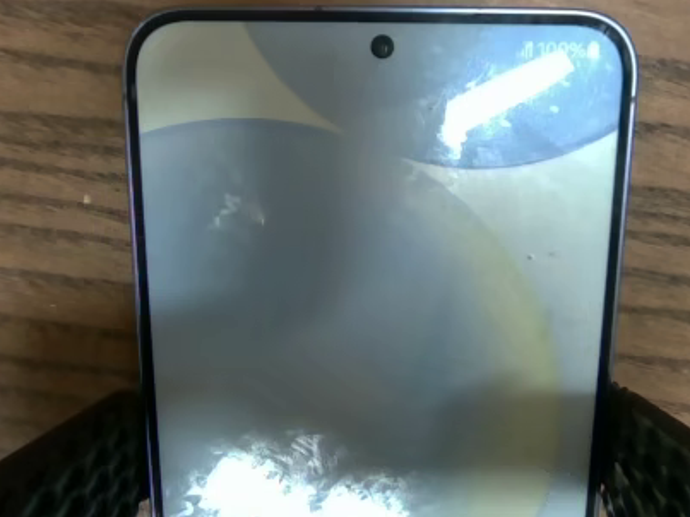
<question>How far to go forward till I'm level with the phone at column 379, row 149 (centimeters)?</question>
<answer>approximately 1.0cm</answer>
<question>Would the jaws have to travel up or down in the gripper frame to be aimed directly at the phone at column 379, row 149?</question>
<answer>up</answer>
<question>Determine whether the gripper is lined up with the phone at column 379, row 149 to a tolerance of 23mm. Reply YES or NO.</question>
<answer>NO</answer>
